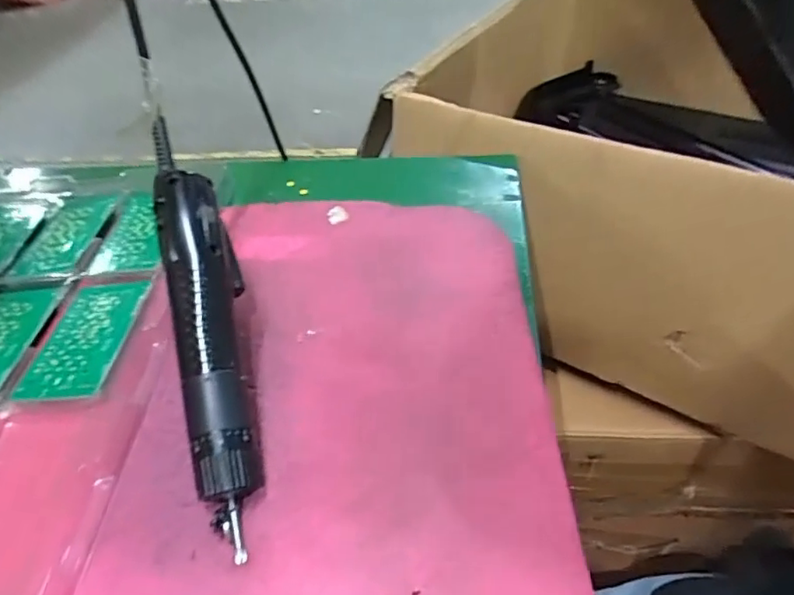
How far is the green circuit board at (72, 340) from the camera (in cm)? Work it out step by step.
Endpoints: (11, 398), (150, 281)
Real span ≈ 12.4 cm
Span in the image = √((150 − 11)² + (398 − 281)²) = 182 px
Focal length ≈ 580 px
Distance from the camera = focal length × real span ÷ span in the image = 580 × 12.4 ÷ 182 = 39.5 cm
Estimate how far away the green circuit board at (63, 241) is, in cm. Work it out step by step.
Endpoints: (7, 275), (117, 195)
Real span ≈ 11.6 cm
Span in the image = √((117 − 7)² + (275 − 195)²) = 136 px
Distance from the camera = focal length × real span ÷ span in the image = 580 × 11.6 ÷ 136 = 49.5 cm
